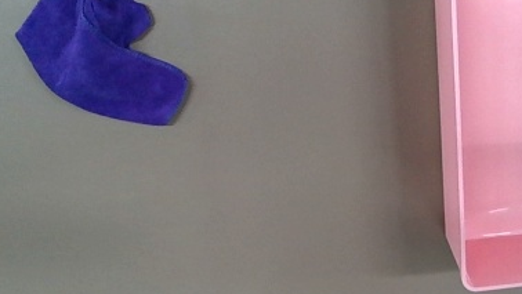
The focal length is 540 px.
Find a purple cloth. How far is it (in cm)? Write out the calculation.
Location: (86, 20)
Edges: (29, 57), (151, 19)
Size in the image = sqrt((151 - 29)^2 + (57 - 19)^2) = 128 px
Physical size ≈ 13.2 cm
Distance from the camera = focal length * physical size / size in the image = 540 * 13.2 / 128 = 55.7 cm
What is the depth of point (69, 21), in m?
0.532
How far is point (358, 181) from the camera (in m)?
0.596
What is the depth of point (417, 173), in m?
0.594
